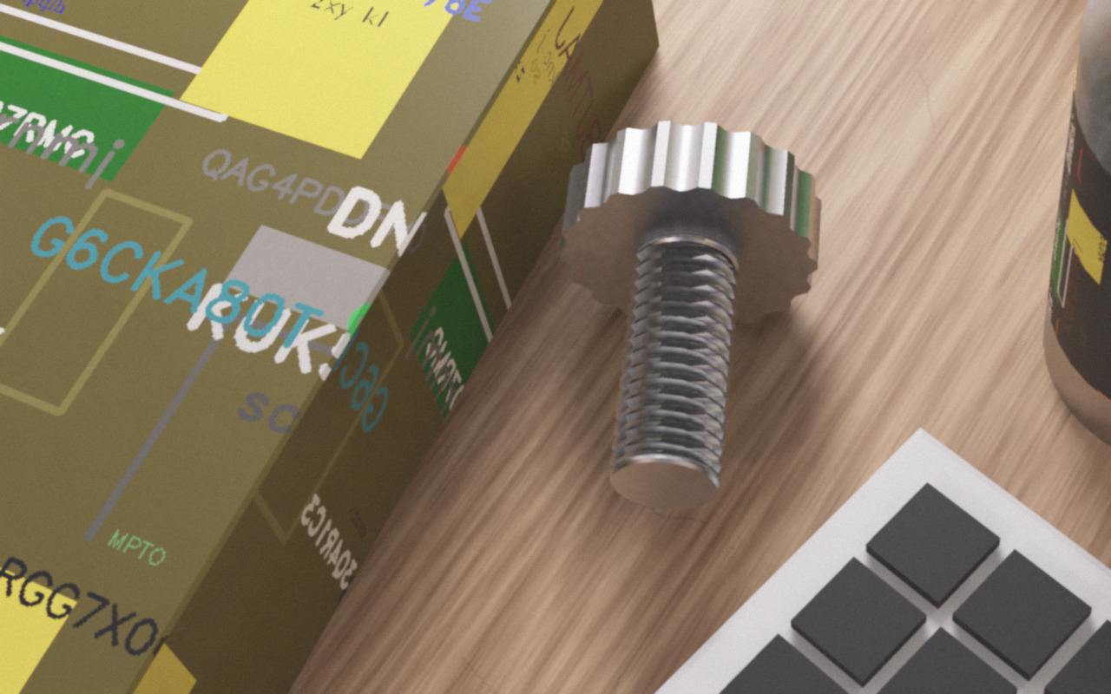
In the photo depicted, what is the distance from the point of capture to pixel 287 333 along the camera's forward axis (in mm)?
322

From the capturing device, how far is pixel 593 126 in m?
0.389

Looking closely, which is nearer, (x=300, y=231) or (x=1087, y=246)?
(x=1087, y=246)

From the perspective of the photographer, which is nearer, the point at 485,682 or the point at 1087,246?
the point at 1087,246

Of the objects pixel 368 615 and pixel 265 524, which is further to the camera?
pixel 368 615

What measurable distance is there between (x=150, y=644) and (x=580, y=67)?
145mm

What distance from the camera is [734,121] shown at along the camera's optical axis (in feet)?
1.299

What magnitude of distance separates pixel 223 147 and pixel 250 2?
0.035 meters

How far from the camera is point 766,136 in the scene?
0.393m

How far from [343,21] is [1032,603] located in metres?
0.164

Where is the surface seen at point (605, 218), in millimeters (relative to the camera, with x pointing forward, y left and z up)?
(342, -9, 23)

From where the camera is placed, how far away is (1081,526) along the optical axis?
0.338m

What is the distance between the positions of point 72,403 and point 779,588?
4.91 inches

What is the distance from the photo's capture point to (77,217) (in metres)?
0.342

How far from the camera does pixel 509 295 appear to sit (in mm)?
377

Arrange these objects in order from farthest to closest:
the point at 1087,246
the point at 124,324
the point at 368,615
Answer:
the point at 368,615 → the point at 124,324 → the point at 1087,246

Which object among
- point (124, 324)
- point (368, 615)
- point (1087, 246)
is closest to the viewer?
point (1087, 246)

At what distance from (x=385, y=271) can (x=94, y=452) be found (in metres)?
0.058

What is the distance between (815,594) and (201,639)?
0.339 ft

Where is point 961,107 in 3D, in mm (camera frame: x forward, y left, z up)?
(389, -83, 49)

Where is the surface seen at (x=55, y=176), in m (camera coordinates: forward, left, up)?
(0.348, 0.092, 0.031)

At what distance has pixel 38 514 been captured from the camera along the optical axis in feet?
1.020

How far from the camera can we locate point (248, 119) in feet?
1.142
